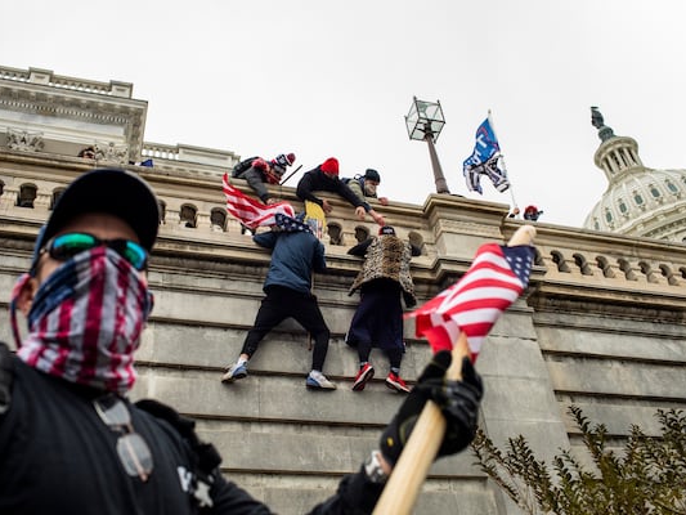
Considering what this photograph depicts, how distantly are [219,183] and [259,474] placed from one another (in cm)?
416

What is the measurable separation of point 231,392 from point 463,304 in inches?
187

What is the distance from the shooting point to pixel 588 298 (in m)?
10.1

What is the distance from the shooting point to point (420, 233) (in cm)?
995

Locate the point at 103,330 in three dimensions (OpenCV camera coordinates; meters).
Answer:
(-0.79, 0.24, 2.20)

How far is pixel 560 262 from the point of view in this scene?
1089 cm

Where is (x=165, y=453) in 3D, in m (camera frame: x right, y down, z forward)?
(-0.61, 0.68, 2.31)

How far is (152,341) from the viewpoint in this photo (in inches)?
295

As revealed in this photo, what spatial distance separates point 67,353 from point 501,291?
6.42 feet

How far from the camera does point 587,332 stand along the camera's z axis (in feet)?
32.4

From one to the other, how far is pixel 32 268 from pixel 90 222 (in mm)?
262

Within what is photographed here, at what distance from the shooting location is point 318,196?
31.9 ft

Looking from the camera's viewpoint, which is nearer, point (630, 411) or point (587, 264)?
point (630, 411)

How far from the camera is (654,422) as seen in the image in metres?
9.12

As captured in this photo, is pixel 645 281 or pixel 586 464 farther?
pixel 645 281

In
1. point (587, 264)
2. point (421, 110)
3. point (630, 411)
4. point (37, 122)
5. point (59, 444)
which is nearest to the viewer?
point (59, 444)

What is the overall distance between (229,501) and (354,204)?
725 centimetres

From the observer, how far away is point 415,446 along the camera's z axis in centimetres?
239

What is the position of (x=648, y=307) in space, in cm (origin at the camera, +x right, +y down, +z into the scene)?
(474, 77, 1044)

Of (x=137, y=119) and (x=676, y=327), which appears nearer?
(x=676, y=327)

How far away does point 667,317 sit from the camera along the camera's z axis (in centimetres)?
1057

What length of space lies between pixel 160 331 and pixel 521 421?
173 inches

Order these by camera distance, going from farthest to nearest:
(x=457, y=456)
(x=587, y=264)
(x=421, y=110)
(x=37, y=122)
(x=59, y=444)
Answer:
(x=37, y=122)
(x=421, y=110)
(x=587, y=264)
(x=457, y=456)
(x=59, y=444)
